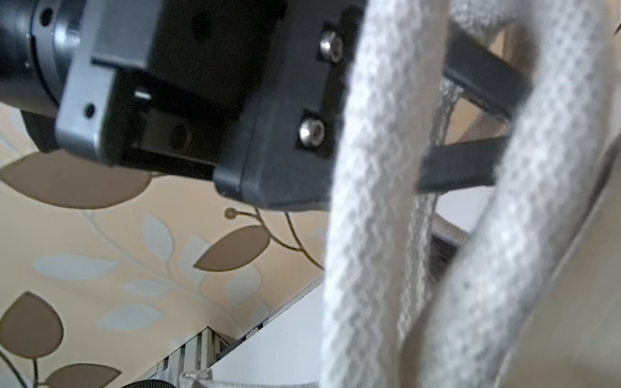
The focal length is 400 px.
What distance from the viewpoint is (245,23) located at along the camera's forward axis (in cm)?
10.2

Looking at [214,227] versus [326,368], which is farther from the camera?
[214,227]

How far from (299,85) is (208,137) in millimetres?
27

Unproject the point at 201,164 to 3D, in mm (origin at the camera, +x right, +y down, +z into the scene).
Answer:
(-28, -8, 118)

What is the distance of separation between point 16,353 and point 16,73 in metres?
0.601

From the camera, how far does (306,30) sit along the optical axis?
0.102m

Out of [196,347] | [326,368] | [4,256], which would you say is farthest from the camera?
[196,347]

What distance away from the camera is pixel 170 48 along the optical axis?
0.090 meters

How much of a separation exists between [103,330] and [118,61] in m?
0.637

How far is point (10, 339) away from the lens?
61.6 cm

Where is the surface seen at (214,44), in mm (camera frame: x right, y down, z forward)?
(-21, -32, 97)

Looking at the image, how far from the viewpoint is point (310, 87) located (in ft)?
0.333

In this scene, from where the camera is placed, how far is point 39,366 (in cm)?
64.1

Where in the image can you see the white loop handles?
(377, 191)

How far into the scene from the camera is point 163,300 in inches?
25.10

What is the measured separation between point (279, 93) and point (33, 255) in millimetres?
584

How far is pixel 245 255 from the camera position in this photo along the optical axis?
0.635 meters
